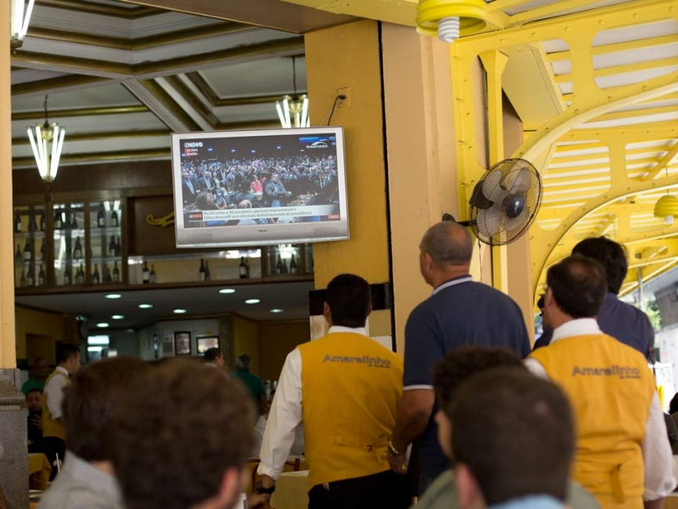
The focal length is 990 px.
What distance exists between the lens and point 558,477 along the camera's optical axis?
49.6 inches

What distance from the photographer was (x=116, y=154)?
12085mm

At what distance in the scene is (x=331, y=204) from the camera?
17.2ft

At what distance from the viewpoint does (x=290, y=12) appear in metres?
5.42

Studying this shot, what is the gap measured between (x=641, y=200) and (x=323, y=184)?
31.8 feet

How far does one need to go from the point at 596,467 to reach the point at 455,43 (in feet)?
12.3

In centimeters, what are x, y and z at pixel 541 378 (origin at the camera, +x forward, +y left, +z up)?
(136, -28, -17)

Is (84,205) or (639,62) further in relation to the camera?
(84,205)

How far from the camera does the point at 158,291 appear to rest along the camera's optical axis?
481 inches

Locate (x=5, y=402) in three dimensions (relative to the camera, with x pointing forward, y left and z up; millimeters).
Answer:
(3668, 1251, -557)

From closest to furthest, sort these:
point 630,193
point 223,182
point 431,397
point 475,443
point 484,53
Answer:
point 475,443
point 431,397
point 223,182
point 484,53
point 630,193

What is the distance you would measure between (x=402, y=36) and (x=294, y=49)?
262 centimetres

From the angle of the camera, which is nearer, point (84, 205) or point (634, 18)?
point (634, 18)

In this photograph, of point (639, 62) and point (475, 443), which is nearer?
point (475, 443)

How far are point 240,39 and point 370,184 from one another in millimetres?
3085

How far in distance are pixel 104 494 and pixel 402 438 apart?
59.7 inches

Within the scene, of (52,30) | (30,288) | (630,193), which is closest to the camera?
(52,30)

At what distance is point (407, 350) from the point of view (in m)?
3.30

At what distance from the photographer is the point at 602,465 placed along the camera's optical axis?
8.71 feet

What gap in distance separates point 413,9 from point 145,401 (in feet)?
13.1

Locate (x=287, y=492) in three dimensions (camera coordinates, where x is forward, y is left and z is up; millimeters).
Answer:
(4971, 262, -1198)

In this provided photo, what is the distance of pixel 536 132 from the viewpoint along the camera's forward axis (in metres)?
6.12

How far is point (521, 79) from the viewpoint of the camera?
7576mm
